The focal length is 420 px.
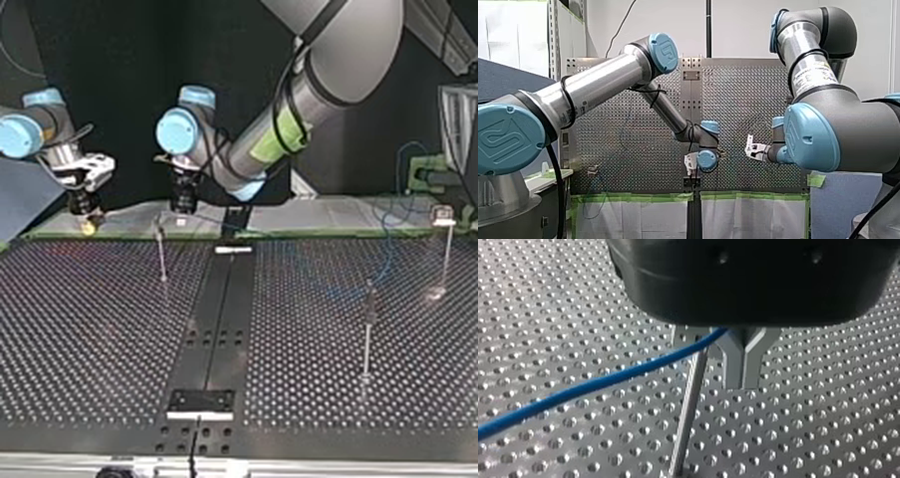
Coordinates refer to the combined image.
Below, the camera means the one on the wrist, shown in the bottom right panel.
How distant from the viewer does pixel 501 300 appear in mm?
404

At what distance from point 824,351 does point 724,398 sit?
0.14 meters

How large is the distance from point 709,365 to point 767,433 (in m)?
0.09

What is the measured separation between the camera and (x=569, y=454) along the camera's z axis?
273 millimetres

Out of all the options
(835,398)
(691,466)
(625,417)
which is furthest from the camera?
(835,398)

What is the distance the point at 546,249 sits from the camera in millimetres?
504

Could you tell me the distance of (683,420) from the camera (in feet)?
0.78

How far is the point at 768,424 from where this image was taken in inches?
12.70

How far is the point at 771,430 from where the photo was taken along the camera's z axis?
31.9 cm

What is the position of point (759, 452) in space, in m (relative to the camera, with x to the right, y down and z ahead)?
(0.050, 0.067, 0.298)

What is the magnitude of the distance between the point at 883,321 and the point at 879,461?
9.66 inches

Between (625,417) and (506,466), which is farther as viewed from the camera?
(625,417)

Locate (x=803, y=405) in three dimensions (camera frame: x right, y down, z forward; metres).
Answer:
(0.096, 0.040, 0.349)

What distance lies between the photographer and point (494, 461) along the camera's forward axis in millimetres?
261

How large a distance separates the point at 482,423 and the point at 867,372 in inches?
13.11

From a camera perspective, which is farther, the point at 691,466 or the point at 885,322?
the point at 885,322

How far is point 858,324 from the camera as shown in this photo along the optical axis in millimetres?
485
